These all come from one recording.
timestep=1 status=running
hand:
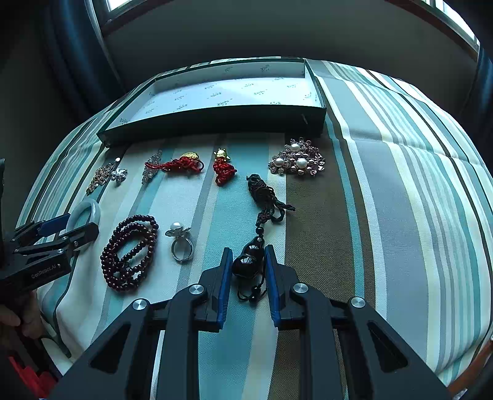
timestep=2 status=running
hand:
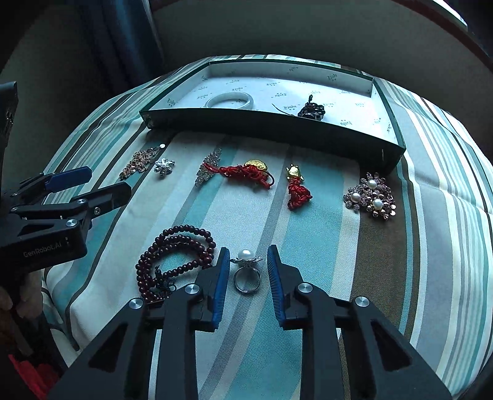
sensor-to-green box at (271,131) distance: 181 mm
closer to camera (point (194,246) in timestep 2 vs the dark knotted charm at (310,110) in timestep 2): Point (194,246) in timestep 2
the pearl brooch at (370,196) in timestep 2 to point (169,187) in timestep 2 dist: 186 mm
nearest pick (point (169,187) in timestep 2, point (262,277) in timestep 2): Point (262,277) in timestep 2
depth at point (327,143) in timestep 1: 179 mm
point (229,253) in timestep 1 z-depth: 114 mm
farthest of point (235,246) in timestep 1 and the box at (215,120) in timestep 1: The box at (215,120) in timestep 1
